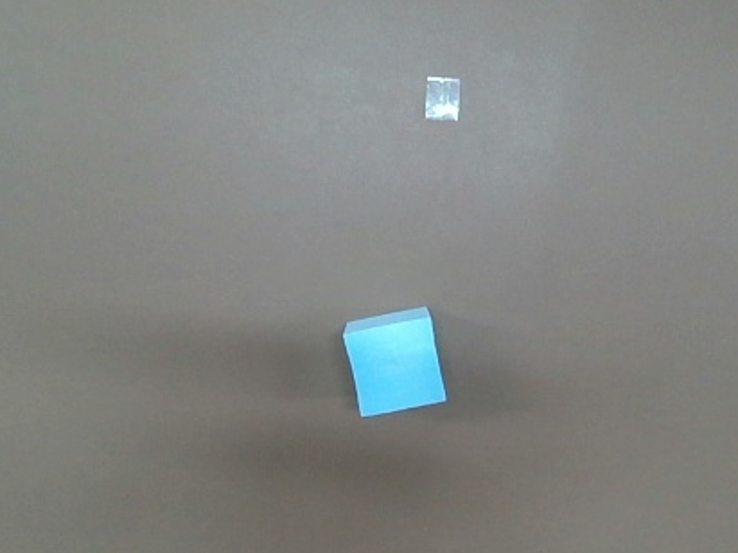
Estimate how far from the lens pixel (218, 221) is. Tell me briefly.
Looks like 52.0 cm.
Estimate the camera's range to pixel (532, 465). Tell me briefly.
Roughly 54.0 cm from the viewpoint.
Give me the depth of pixel (424, 85). Tell me briefly.
It's about 50.7 cm away.
Estimate how far from the lens pixel (43, 185) is. Tell me briefly.
About 51.8 cm.
What's the distance from my viewpoint to pixel (670, 101)? Tell me briefly.
Somewhere near 50.6 cm.
From where this photo was taken, how far away is pixel (561, 17)? Tell me briefly.
Close to 50.0 cm.
Determine whether pixel (620, 446) is positioned at a distance of less than 30 cm from the camera. (Y/N)
N
